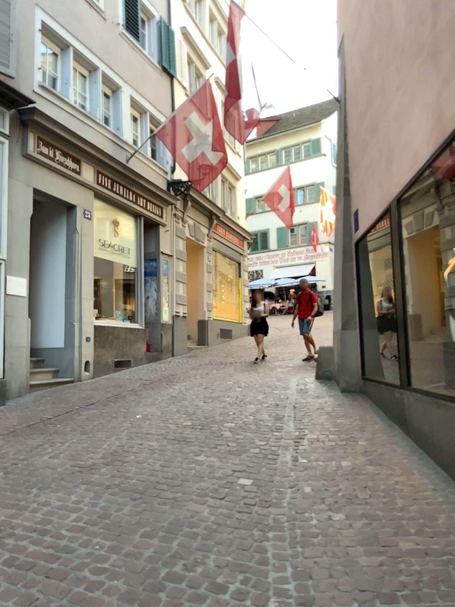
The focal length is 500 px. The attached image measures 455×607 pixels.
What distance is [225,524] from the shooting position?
9.61 ft

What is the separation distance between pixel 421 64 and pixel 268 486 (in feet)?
11.1

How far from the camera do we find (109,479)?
3.58 meters

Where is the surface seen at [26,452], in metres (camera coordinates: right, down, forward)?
(-1.65, 1.28, 4.13)

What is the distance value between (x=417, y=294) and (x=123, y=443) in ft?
9.89

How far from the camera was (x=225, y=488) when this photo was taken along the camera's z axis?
3457 mm

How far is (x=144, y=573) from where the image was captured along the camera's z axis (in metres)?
2.41

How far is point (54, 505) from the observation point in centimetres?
312

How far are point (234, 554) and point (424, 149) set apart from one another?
3.24 metres

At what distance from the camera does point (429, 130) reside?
3934mm

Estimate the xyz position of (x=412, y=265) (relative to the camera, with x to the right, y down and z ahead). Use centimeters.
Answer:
(174, -29, 471)

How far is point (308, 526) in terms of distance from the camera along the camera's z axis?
9.52ft

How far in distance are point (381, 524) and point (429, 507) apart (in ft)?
1.32

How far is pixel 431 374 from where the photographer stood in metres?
4.37

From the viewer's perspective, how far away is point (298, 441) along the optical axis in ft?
14.9

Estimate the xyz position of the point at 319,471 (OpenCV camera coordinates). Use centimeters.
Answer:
(70, 131, 376)

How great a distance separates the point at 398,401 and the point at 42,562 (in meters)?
3.50
